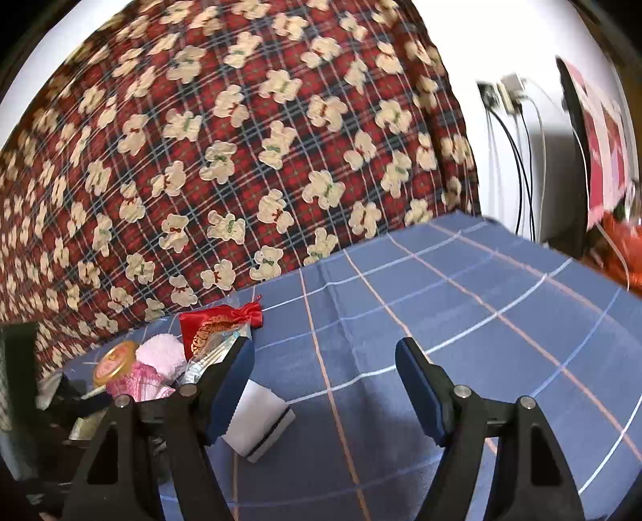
(1) What's nearer the camera in this picture, the spot at pixel (245, 306) or the spot at pixel (397, 123)?
Solution: The spot at pixel (245, 306).
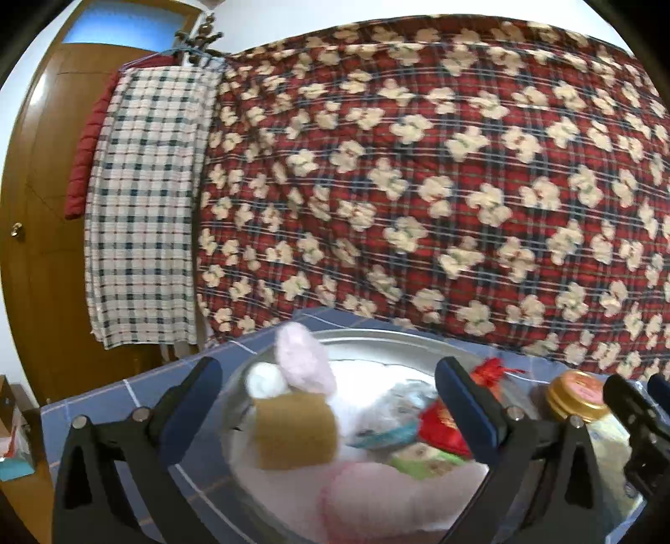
(2) What's nearer the camera in this picture, the spot at pixel (289, 310) or the spot at pixel (425, 198)?
Solution: The spot at pixel (425, 198).
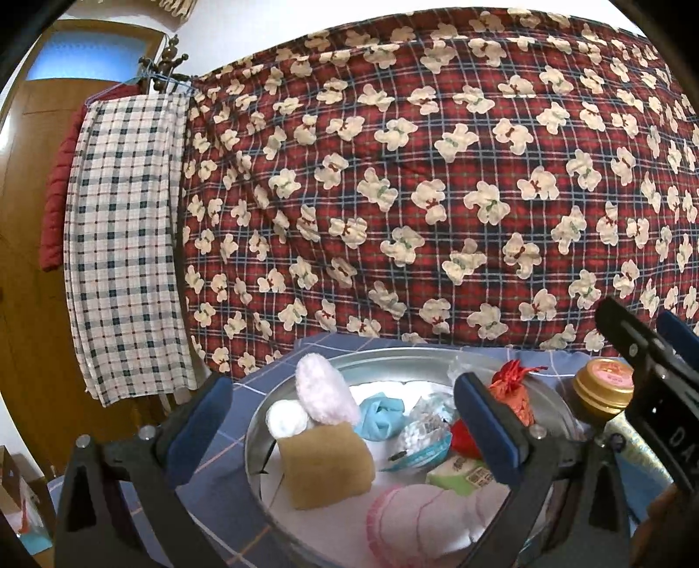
(3) What's nearer the camera in this picture, the spot at pixel (191, 103) or the spot at pixel (347, 503)?
Solution: The spot at pixel (347, 503).
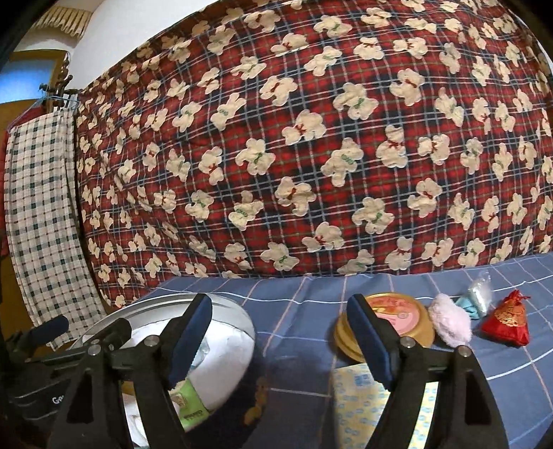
(4) What's nearer the camera in this picture, the spot at pixel (176, 362) or the spot at pixel (380, 411)?
Solution: The spot at pixel (176, 362).
